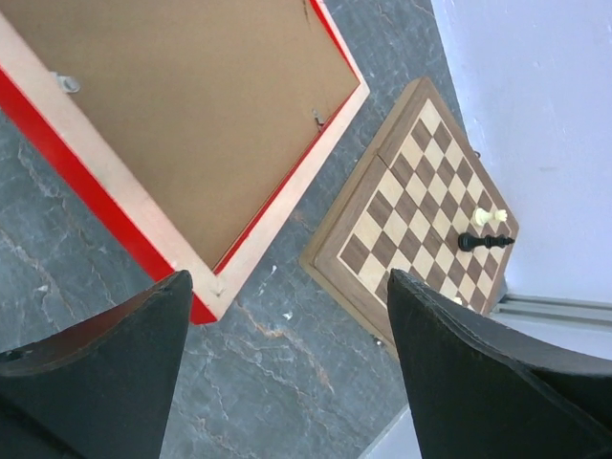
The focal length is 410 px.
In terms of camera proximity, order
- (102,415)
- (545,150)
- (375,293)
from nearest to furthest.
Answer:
(102,415) < (375,293) < (545,150)

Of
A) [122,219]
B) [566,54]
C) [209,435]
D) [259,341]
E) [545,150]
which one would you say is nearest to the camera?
[122,219]

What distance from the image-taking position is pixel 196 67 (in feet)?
0.759

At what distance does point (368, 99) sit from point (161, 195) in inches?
13.47

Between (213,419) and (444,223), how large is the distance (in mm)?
341

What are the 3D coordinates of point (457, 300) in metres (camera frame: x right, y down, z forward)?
(0.186, 0.088, 0.514)

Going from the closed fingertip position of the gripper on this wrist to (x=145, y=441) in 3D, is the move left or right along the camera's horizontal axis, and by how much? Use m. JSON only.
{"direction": "left", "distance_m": 0.034}

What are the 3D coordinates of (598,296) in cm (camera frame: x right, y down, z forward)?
(41.4, 9.6, 59.5)

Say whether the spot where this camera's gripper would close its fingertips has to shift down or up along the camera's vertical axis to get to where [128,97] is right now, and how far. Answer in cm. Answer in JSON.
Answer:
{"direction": "up", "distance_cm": 8.0}

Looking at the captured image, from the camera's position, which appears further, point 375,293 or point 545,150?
point 545,150

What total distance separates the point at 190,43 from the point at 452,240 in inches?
15.63

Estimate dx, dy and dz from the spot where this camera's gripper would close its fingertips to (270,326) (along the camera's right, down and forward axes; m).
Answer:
(-0.027, 0.072, 0.231)

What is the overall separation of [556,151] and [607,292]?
0.700 ft

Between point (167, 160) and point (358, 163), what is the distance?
286 millimetres

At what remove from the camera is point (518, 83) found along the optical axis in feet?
1.796

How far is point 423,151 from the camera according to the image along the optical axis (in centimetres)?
48.9

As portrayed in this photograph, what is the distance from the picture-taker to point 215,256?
207 mm

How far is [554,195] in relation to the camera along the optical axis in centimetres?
57.7

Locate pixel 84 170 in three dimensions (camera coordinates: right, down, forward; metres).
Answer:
(-0.090, -0.024, 0.165)

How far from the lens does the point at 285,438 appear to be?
0.385m

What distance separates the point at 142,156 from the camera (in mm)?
188

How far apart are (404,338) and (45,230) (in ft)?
0.833

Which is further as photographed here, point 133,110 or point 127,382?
point 133,110

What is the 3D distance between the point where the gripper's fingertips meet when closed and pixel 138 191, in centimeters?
8.1

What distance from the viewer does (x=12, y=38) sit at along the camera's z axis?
6.03 inches

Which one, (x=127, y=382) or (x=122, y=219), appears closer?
(x=127, y=382)

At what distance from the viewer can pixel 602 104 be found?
1.629 feet
